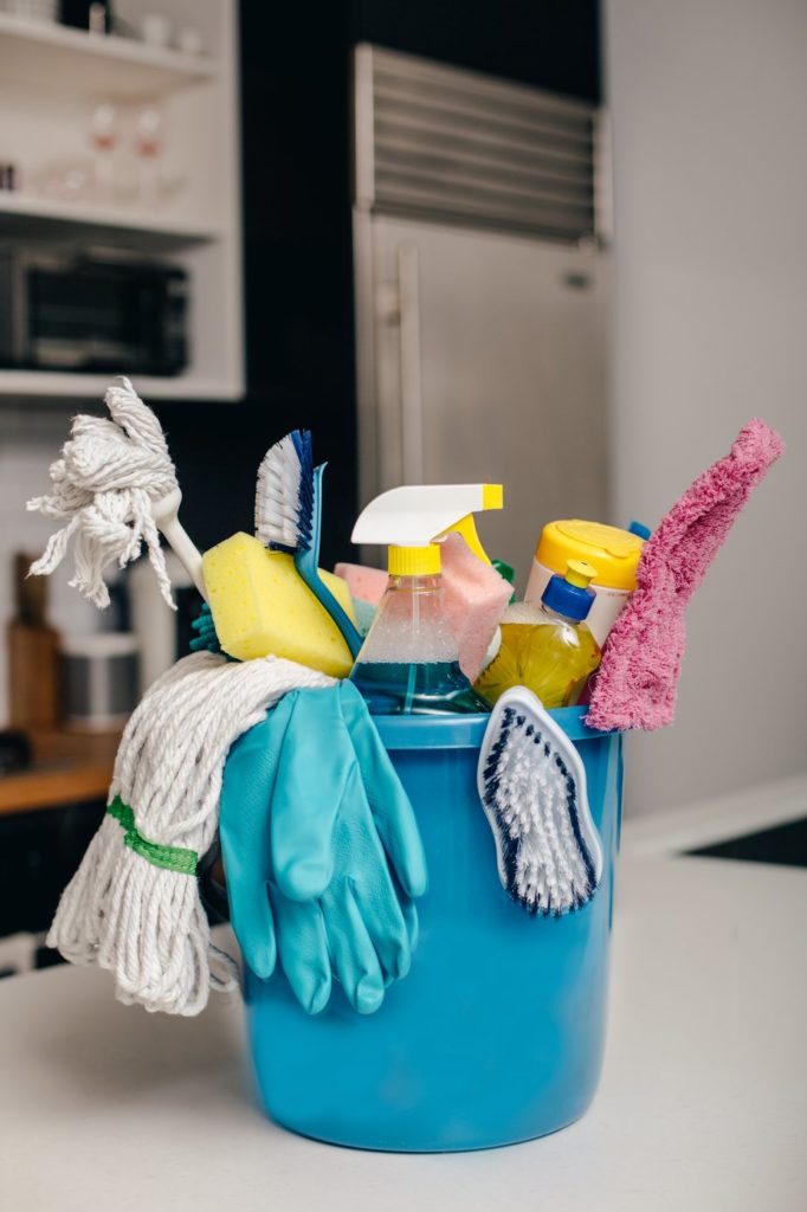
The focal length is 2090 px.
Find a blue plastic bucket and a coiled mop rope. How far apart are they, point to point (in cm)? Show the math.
Blue plastic bucket: pixel (460, 985), depth ~ 143.7 cm
Coiled mop rope: pixel (166, 835), depth ~ 141.7 cm
Offset across the image ~ 22.6 cm
Depth offset = 143.7 - 141.7 = 2.0 cm
Straight-line distance = sqrt(offset across the image**2 + depth offset**2) = sqrt(22.6**2 + 2.0**2) = 22.7 cm
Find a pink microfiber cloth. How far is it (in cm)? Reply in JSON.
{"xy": [672, 588], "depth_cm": 147.8}
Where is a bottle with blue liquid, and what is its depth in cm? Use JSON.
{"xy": [415, 604], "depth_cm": 144.0}
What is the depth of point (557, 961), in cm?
146.4
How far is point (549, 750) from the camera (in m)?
1.385
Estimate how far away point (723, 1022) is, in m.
1.687
